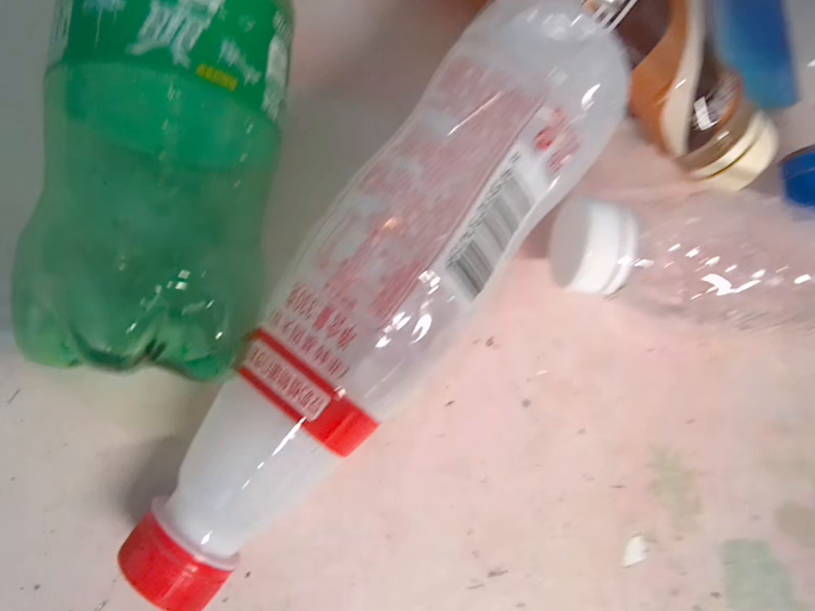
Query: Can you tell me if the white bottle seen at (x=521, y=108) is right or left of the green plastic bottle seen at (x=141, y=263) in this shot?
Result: right
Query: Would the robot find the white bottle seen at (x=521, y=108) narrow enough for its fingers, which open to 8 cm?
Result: Yes.
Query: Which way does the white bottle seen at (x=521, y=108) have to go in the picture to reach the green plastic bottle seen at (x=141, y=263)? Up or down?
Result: down
